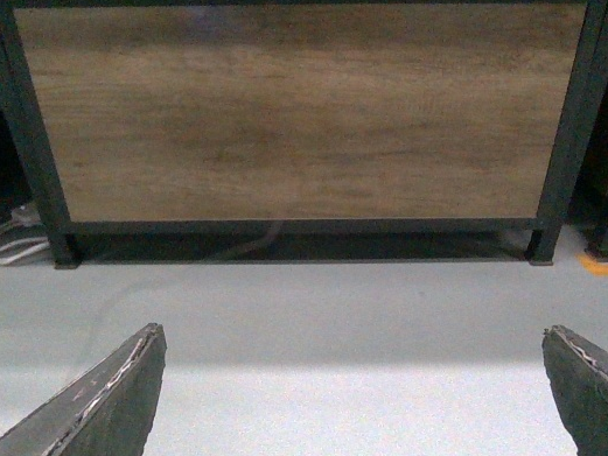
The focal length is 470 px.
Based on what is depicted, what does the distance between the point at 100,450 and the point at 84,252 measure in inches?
44.82

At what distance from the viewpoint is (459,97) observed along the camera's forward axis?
0.829 metres

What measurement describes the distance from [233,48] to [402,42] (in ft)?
0.930

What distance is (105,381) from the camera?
0.079 metres

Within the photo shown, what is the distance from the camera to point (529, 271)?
39.60 inches

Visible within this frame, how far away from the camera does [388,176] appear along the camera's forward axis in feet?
2.984

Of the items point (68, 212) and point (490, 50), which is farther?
point (68, 212)

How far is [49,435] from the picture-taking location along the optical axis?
0.221ft

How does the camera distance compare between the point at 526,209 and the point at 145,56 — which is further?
the point at 526,209

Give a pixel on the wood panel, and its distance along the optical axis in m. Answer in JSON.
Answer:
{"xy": [302, 110], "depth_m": 0.843}

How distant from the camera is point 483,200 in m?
0.935

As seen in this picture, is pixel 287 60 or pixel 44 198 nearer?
pixel 287 60

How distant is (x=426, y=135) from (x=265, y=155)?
30.4 cm

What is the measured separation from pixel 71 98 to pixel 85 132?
0.208 feet

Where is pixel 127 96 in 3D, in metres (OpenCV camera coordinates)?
(-0.313, -0.235, 0.835)

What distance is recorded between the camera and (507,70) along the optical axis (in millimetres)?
804

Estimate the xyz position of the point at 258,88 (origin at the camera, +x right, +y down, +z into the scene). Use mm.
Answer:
(-80, -246, 824)

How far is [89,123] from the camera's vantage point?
862mm
